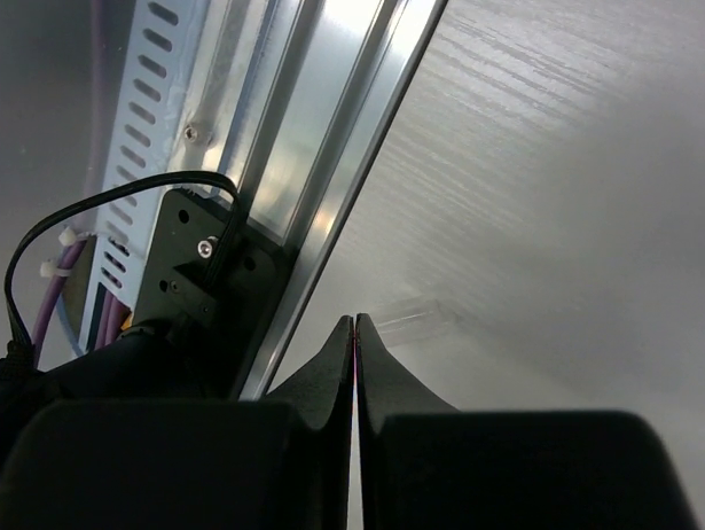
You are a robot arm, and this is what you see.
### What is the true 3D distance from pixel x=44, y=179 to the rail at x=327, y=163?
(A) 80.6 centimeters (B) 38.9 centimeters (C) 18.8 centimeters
(C)

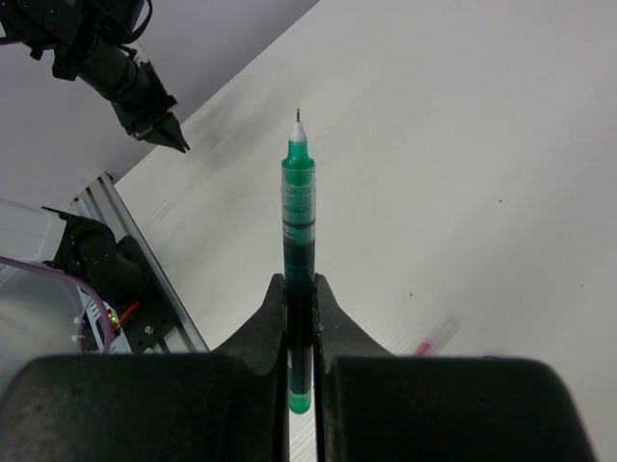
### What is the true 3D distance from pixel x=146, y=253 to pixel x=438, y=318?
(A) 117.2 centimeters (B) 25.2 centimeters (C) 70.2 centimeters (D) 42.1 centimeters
(D)

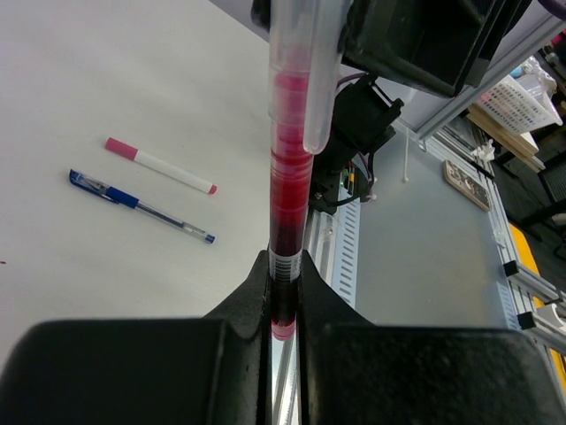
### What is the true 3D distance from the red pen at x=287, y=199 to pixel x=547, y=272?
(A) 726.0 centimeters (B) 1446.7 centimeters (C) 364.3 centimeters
(C)

